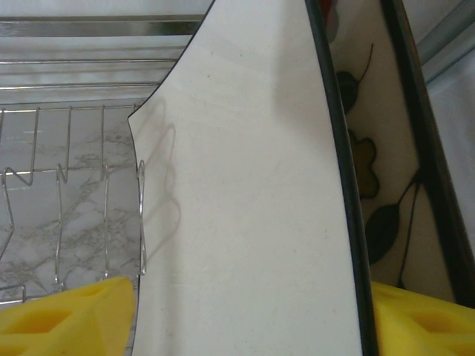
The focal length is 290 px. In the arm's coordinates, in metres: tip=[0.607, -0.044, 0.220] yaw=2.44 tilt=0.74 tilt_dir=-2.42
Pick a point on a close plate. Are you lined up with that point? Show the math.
Close plate: pixel (245, 222)
Spot straight below the gripper: (224, 284)
Offset right in the image ≈ 0.007 m
Offset up in the image ≈ 0.028 m
Image right, in the arm's axes = (cos(yaw), sin(yaw)) = (cos(2.44), sin(2.44)) = (-0.764, 0.645)
Image up, in the arm's axes = (-sin(yaw), cos(yaw)) = (-0.645, -0.764)
Move = offset right × image right + offset up × image up = 0.007 × (-0.764, 0.645) + 0.028 × (-0.645, -0.764) = (-0.023, -0.017) m
New position = tip + move = (0.607, -0.044) + (-0.023, -0.017) = (0.584, -0.061) m
Length of the move = √((-0.023)² + (-0.017)²) = 0.029 m
Lined up (within 0.02 m)? 0.029 ≥ 0.02, so no
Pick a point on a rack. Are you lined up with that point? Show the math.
Rack: pixel (90, 28)
Spot straight below the gripper: (224, 284)
Offset right in the image ≈ -0.101 m
Offset up in the image ≈ 0.175 m
Image right, in the arm's axes = (cos(yaw), sin(yaw)) = (cos(2.44), sin(2.44)) = (-0.764, 0.645)
Image up, in the arm's axes = (-sin(yaw), cos(yaw)) = (-0.645, -0.764)
Move = offset right × image right + offset up × image up = -0.101 × (-0.764, 0.645) + 0.175 × (-0.645, -0.764) = (-0.036, -0.199) m
New position = tip + move = (0.607, -0.044) + (-0.036, -0.199) = (0.571, -0.243) m
Length of the move = √((-0.036)² + (-0.199)²) = 0.202 m
Lined up (within 0.02 m)? 0.202 ≥ 0.02, so no
